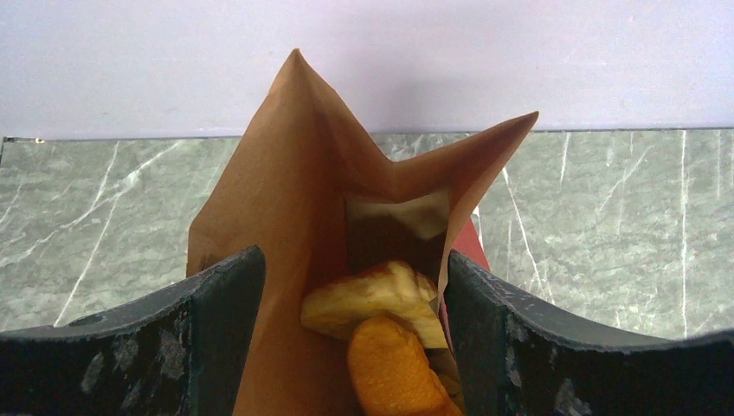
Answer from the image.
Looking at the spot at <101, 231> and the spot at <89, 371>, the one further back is the spot at <101, 231>.
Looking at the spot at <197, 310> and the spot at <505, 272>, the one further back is the spot at <505, 272>.
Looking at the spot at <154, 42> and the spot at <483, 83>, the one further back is the spot at <483, 83>.
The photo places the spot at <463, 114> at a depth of 41.1 cm.
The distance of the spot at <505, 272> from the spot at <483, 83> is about 19.4 cm.
